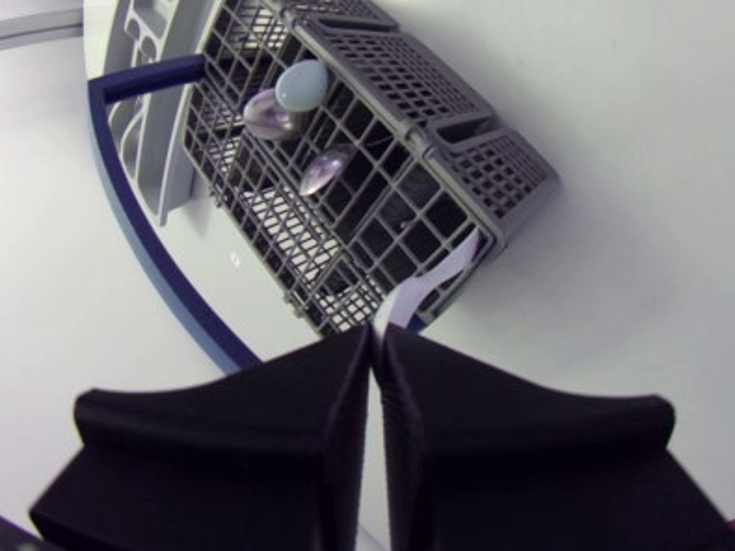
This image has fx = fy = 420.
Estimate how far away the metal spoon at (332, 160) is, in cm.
20.1
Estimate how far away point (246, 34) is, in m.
0.229
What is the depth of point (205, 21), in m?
0.433
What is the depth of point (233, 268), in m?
0.549
